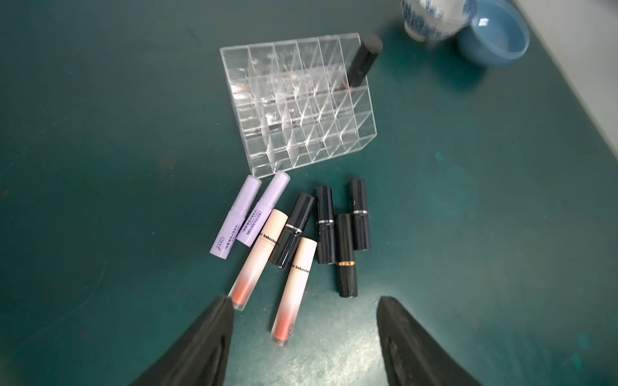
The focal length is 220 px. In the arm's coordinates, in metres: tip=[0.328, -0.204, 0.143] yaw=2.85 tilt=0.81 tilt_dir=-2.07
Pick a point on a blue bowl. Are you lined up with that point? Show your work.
Blue bowl: at (492, 50)
Going straight down, the gripper lands at: (277, 283)
Offset right in the picture ≈ 0.306 m
Offset up in the picture ≈ 0.301 m
Picture right, in the arm's axes = (cos(yaw), sin(yaw)) = (cos(2.85), sin(2.85)) = (-0.958, 0.287)
Picture up, in the arm's axes = (-sin(yaw), cos(yaw)) = (-0.287, -0.958)
Move = offset right × picture right + offset up × picture up = 0.306 × (-0.958, 0.287) + 0.301 × (-0.287, -0.958) = (-0.380, -0.201) m
New position = tip + move = (0.328, -0.204) + (-0.380, -0.201) = (-0.052, -0.405) m
Distance to move = √((-0.380)² + (-0.201)²) = 0.430 m
Lined up (within 0.02 m)? 0.430 ≥ 0.02, so no
